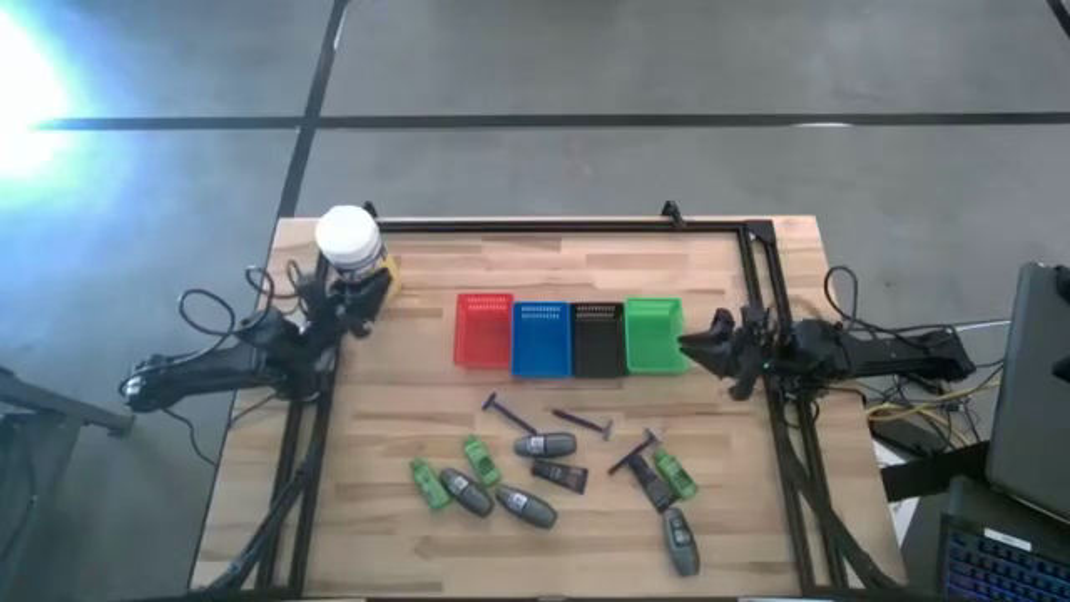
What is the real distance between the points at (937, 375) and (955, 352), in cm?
8.3
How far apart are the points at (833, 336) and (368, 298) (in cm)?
70.4
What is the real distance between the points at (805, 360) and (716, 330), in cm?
13.9
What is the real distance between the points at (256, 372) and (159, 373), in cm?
16.3
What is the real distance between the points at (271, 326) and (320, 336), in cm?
8.5
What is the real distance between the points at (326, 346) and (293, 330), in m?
0.064
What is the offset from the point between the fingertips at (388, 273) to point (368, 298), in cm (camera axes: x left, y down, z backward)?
2.1, 4.2, 3.8
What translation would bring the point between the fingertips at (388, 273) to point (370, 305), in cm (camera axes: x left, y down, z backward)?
2.0, 5.2, 3.4
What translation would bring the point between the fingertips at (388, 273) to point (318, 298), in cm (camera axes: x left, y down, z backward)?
9.4, 4.2, 5.5
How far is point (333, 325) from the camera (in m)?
0.842
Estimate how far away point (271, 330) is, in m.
0.765
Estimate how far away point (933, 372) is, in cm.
91.4
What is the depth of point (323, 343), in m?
0.845
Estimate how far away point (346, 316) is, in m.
0.781
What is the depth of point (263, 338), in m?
0.762
